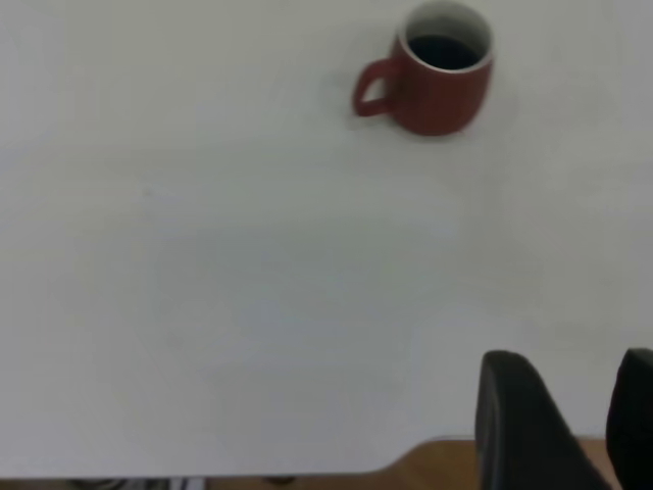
From where this photo was taken, how far away is the spot at (560,200)? Round it.
The depth is 55 cm.
I'm wondering how far the spot at (350,342) is from the spot at (277,58). Round it.
Estimated: 29 cm.
Next: the spot at (277,58) or the spot at (588,253), which is closer to the camera?
The closer one is the spot at (588,253).
Estimate the camera's range to the cup at pixel (438,70). Round it.
I'd estimate 49 cm.
Say the depth of the spot at (469,189). Round it.
The spot at (469,189) sits about 55 cm away.
For the log: distance between the cup at pixel (438,70) and the spot at (560,200)? Round it.
approx 16 cm
In this picture, how far from the camera is the spot at (216,407)? Round it.
Roughly 47 cm.
